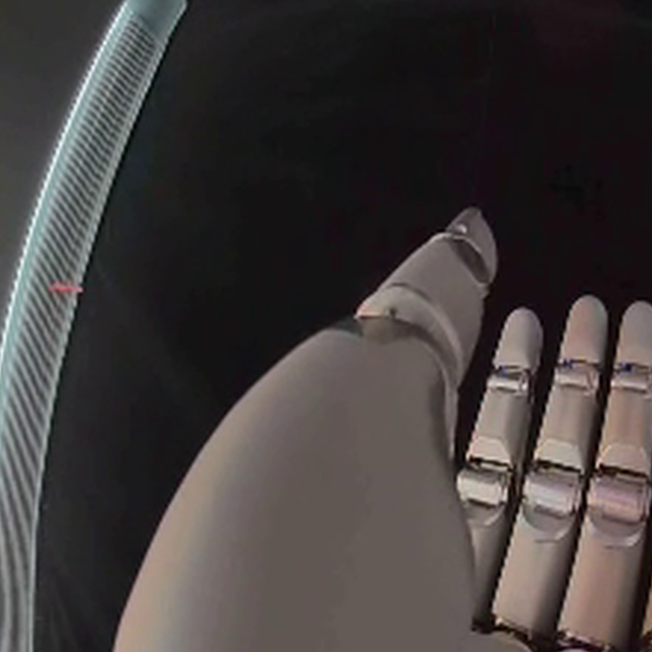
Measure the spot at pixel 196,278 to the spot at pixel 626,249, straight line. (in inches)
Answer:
31.6
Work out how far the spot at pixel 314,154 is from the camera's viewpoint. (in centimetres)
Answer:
76.3
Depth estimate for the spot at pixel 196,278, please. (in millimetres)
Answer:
872
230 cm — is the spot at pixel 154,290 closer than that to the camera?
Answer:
Yes
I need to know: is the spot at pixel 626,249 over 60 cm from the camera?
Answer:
No
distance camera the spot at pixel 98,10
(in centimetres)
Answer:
127.2
